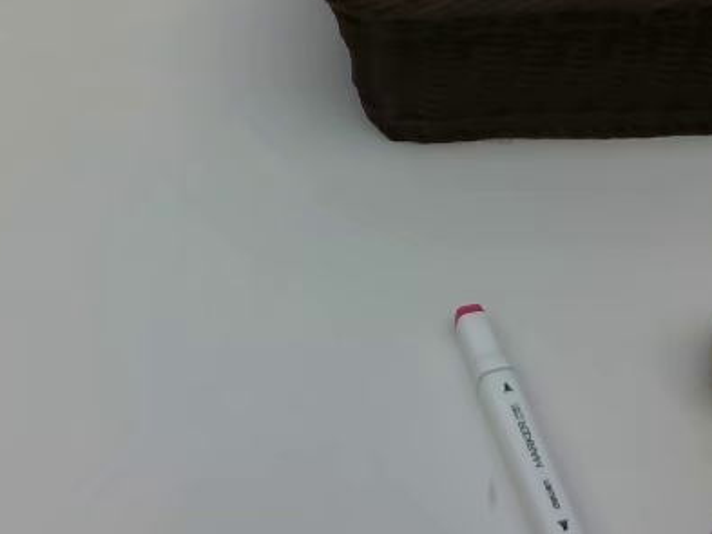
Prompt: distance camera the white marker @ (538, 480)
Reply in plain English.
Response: The white marker @ (538, 480) sits about 40.7 cm away.

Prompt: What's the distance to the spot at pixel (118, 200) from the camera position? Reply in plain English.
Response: Roughly 52.3 cm from the viewpoint.

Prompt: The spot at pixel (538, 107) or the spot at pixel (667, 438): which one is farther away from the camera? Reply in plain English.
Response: I'd go with the spot at pixel (538, 107).

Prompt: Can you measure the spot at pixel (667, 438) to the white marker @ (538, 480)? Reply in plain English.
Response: I get 6.4 cm.

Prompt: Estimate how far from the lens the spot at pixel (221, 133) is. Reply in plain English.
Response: Around 56.0 cm.

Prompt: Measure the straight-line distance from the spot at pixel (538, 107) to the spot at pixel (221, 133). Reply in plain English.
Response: Estimated: 15.8 cm.

